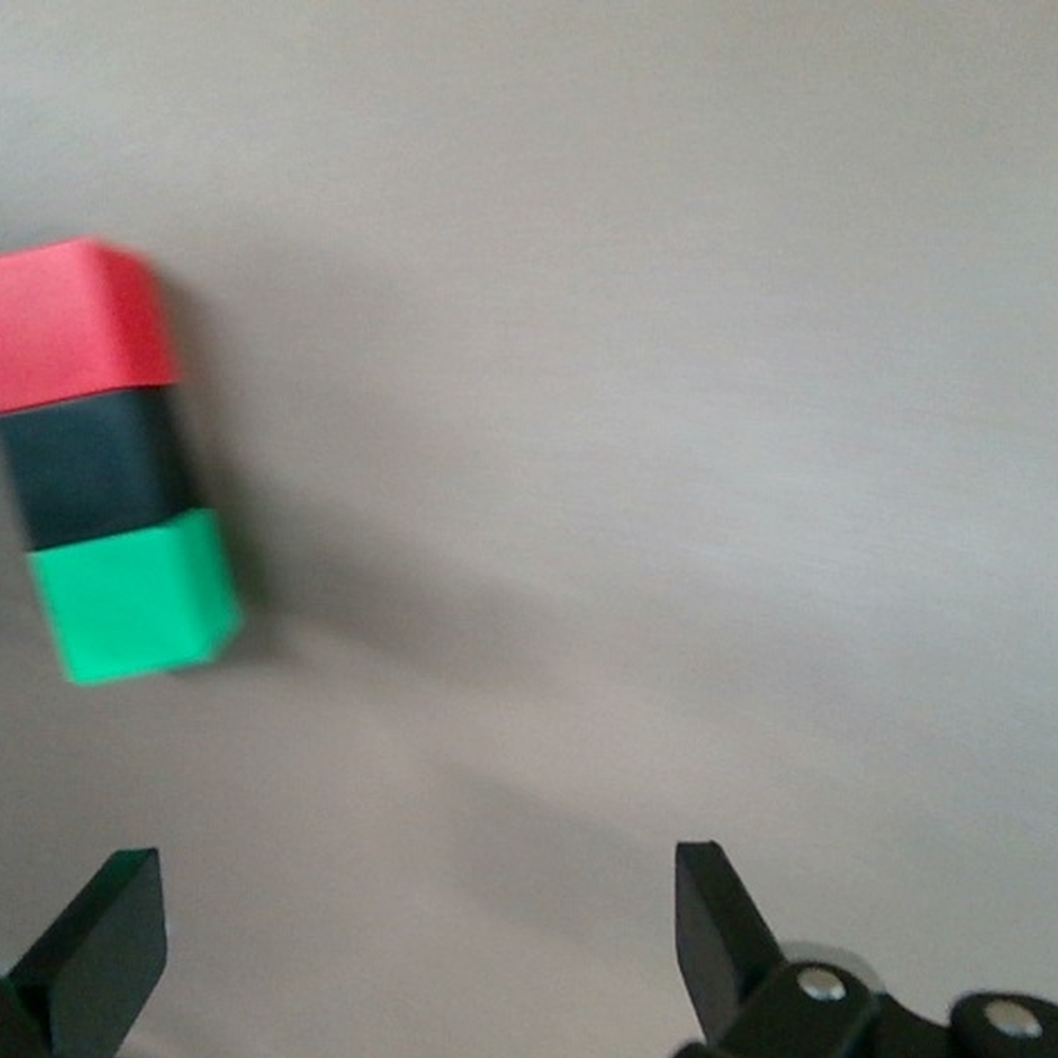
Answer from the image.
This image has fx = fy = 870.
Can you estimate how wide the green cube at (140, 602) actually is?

1.9 in wide.

